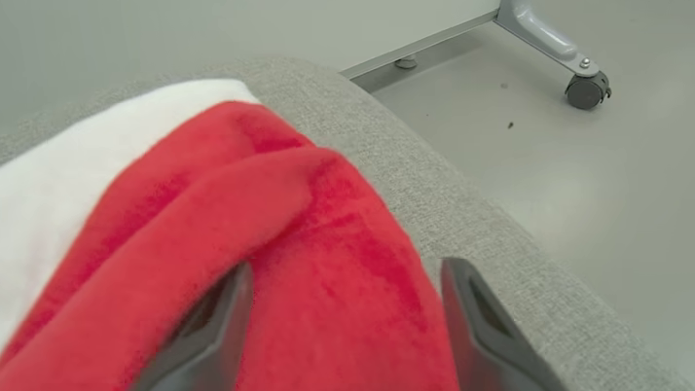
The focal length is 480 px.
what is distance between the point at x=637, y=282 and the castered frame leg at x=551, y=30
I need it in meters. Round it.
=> Around 0.41 meters
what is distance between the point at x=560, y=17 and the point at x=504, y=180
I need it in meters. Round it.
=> Around 0.45 meters
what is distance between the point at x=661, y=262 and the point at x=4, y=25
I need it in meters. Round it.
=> Around 0.74 meters
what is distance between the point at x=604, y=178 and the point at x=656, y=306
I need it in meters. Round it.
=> Around 0.21 meters
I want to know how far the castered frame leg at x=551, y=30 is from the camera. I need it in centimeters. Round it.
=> Around 76 centimeters
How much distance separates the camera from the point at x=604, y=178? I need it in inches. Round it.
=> Around 26 inches
